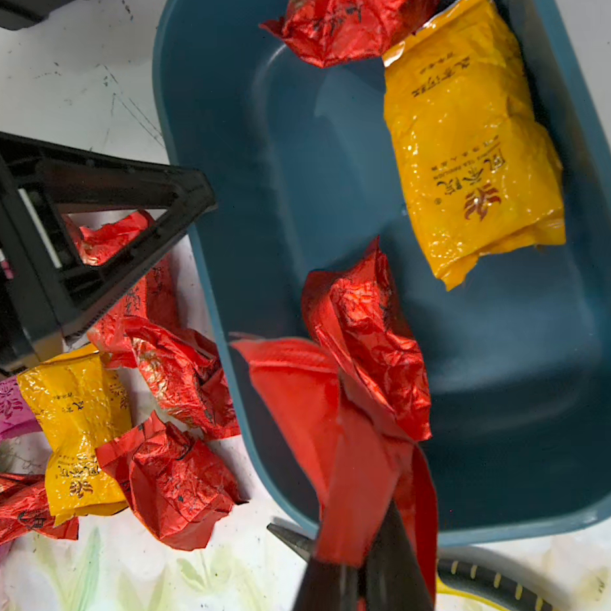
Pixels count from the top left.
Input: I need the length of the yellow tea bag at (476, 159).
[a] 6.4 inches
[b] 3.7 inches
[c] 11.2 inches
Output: [b] 3.7 inches
